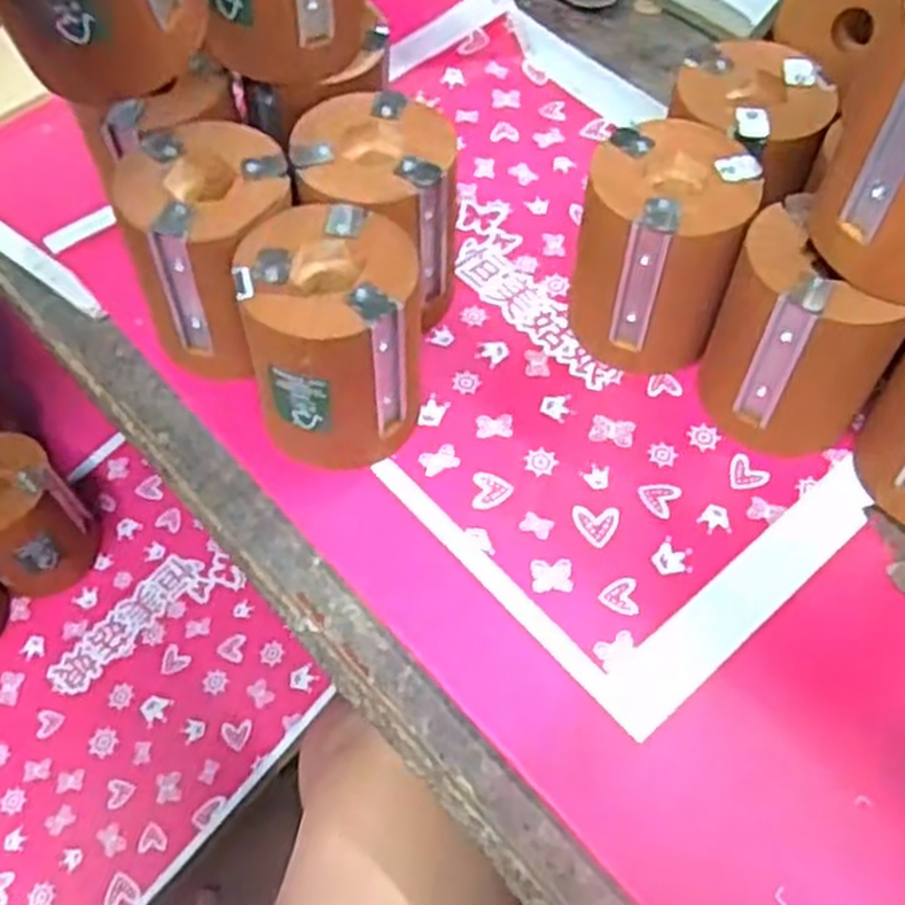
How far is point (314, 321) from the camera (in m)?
0.397
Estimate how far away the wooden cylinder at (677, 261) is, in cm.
46.5
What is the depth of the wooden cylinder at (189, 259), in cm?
46.0
